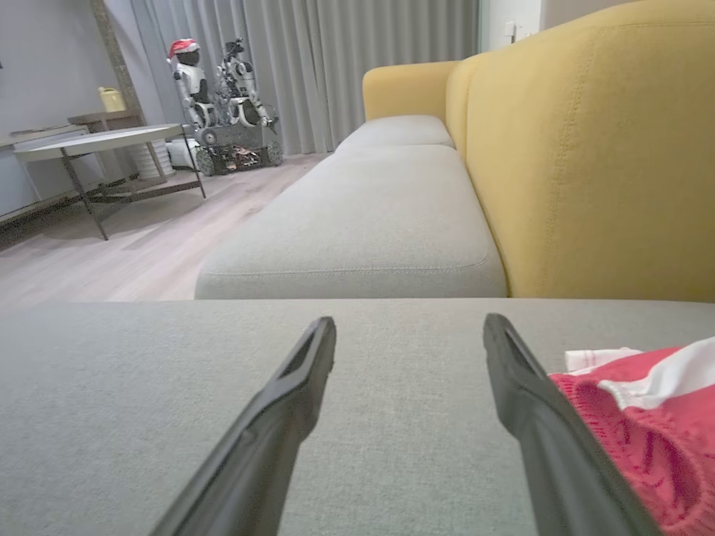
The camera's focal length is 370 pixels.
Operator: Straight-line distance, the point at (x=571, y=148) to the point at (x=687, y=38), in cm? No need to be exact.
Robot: I'd say 16cm.
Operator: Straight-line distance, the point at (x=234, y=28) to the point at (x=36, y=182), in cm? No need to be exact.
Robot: I'd say 215cm.
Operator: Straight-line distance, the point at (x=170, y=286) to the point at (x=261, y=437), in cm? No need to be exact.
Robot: I'd say 151cm.
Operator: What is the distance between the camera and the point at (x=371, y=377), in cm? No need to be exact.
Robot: 31cm, roughly.
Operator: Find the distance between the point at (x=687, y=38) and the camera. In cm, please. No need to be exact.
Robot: I'd estimate 37cm.
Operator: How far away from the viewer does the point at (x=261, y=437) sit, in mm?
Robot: Maybe 70mm.
